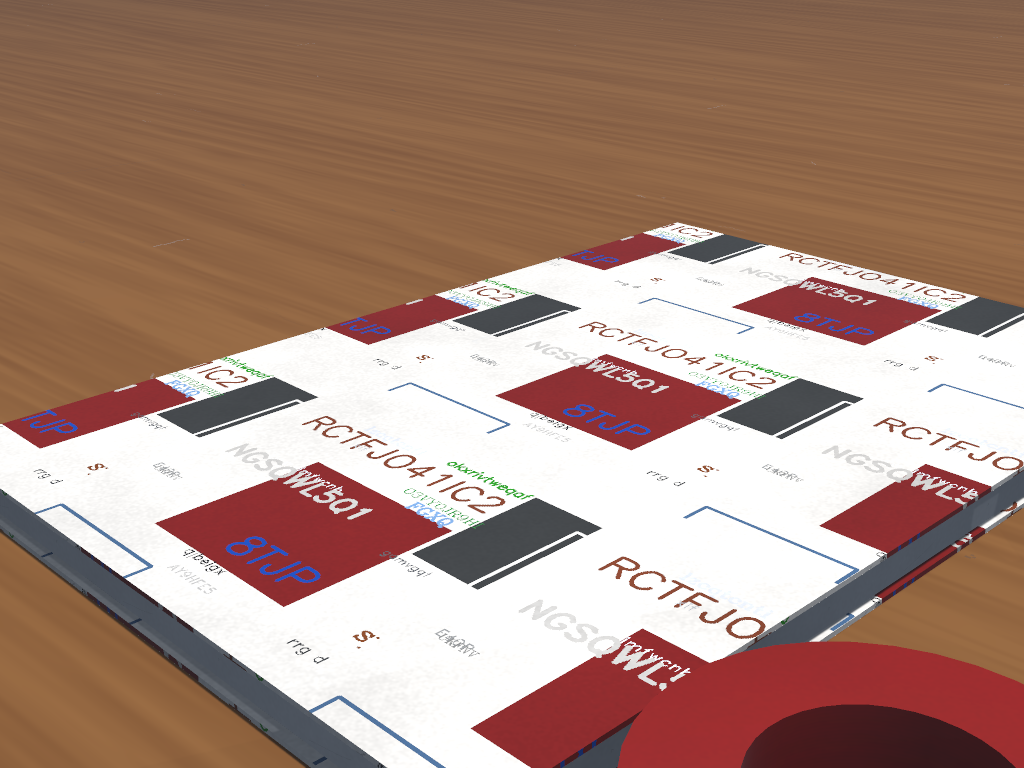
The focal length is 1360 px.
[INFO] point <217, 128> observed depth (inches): 23
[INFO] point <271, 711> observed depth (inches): 8
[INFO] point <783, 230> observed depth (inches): 17
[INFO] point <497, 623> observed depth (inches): 8
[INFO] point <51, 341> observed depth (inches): 13
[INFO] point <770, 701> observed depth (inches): 7
